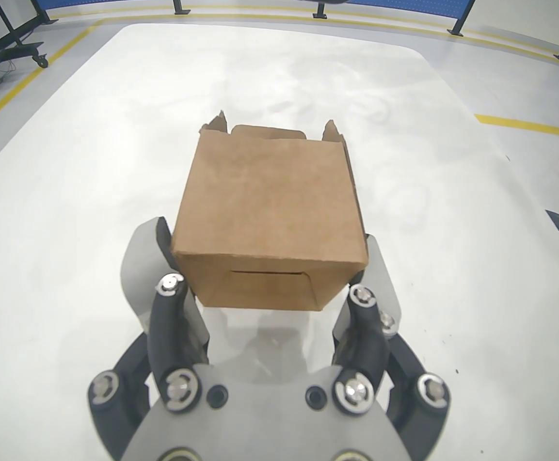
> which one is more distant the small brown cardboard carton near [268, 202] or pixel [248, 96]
pixel [248, 96]
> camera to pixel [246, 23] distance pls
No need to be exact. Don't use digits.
two hundred thirteen centimetres
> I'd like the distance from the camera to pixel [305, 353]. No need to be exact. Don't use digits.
fourteen centimetres
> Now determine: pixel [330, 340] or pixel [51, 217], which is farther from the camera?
pixel [51, 217]
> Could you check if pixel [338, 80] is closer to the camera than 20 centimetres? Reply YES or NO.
NO
